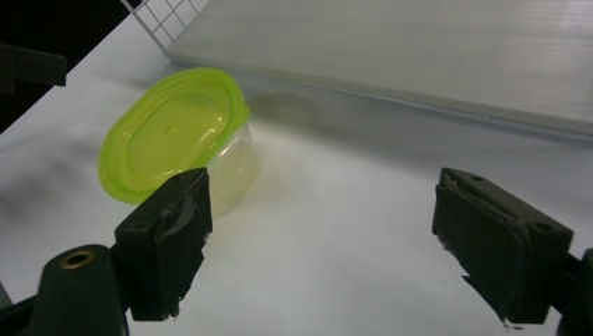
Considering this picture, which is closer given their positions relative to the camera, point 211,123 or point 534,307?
point 534,307

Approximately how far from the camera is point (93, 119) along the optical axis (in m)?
0.355

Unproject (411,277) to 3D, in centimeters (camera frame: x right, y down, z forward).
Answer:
(6.0, 5.7, 15.7)

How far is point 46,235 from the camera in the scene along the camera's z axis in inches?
10.82

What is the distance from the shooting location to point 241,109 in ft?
0.592

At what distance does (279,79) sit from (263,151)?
0.243 ft

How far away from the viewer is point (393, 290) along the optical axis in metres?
0.157

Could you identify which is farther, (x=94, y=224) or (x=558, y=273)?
(x=94, y=224)

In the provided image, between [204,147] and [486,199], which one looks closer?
[486,199]

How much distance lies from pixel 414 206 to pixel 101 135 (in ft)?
1.073

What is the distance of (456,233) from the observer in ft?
0.275

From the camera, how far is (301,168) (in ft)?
0.709

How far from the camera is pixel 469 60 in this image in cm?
19.5

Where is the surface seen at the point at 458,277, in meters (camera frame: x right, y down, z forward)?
(0.080, 0.055, 0.150)

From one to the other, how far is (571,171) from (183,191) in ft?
0.613

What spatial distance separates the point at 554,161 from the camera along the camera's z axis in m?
0.160

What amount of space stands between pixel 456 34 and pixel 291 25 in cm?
14.5
